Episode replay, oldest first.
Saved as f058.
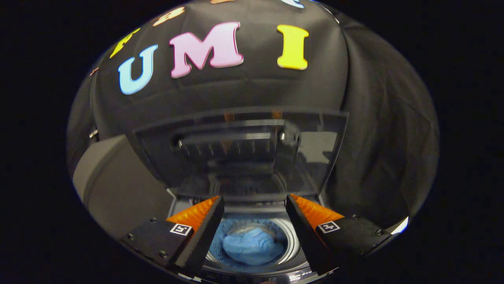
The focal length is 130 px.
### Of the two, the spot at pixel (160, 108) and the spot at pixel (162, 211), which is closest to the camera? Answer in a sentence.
The closer one is the spot at pixel (162, 211).

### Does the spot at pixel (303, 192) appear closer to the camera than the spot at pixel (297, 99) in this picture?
yep

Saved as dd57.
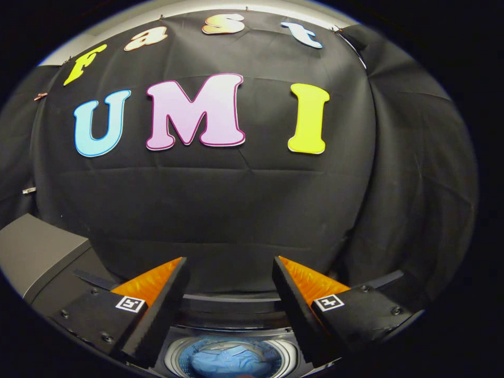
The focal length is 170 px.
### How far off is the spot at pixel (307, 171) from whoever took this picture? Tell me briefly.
About 54.4 centimeters from the camera.

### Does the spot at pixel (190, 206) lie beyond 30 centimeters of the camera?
yep

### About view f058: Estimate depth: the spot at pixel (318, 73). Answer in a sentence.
The depth is 50.5 centimeters.

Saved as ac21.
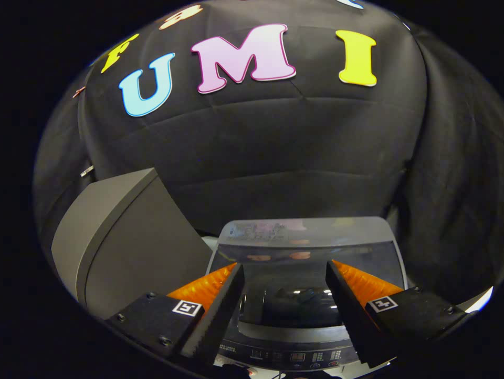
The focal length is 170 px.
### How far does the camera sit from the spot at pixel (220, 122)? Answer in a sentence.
The camera is 47.3 centimeters from the spot at pixel (220, 122).

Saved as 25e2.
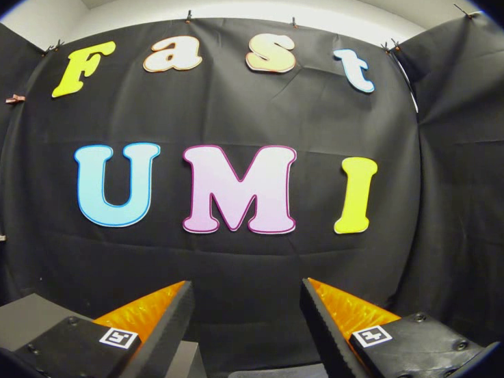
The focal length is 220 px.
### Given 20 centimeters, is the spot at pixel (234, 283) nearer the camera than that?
nope

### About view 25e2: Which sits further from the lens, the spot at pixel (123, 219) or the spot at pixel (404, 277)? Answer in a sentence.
The spot at pixel (404, 277) is the farther one.

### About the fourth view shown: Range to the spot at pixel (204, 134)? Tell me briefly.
Depth: 52.5 centimeters.

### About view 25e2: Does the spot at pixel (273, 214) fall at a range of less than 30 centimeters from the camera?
nope

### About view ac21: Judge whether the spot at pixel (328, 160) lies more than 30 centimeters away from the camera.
yep

